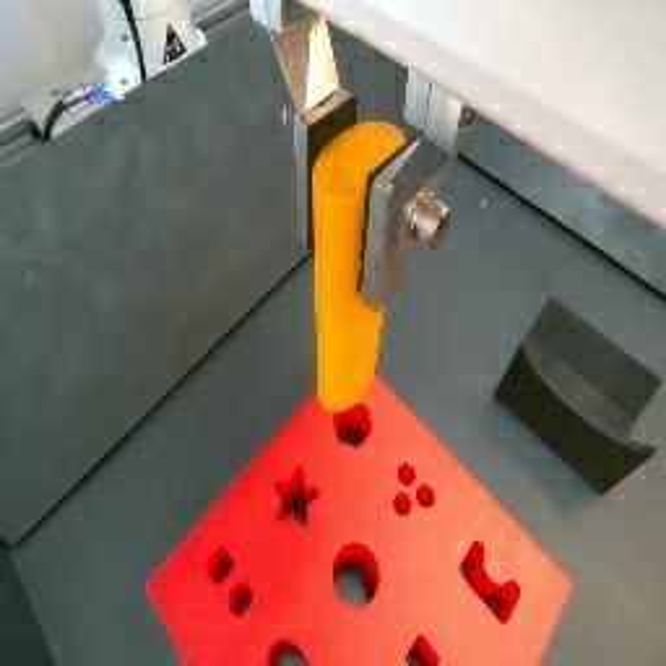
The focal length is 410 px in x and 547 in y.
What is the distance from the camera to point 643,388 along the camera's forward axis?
0.403 m

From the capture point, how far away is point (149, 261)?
16.09 inches

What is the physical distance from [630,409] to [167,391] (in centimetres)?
47.7

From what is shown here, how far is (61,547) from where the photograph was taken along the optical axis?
0.362 metres

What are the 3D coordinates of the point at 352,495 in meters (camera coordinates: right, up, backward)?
(0.022, -0.098, -0.334)

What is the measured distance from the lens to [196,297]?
1.432ft

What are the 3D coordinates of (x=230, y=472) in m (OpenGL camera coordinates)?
(-0.092, -0.099, -0.394)

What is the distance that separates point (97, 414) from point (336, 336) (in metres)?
0.320

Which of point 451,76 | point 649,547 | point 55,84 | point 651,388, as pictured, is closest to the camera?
point 451,76

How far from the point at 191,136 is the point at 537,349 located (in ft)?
1.355

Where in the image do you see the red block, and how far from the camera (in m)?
[362, 555], 0.330 m

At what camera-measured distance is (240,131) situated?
45.5cm

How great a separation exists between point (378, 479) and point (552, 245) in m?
0.361

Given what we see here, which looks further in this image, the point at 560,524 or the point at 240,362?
the point at 240,362

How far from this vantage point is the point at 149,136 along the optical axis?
403mm

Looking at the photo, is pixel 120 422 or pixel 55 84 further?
pixel 55 84

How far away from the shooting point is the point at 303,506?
14.44 inches

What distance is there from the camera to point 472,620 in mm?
294
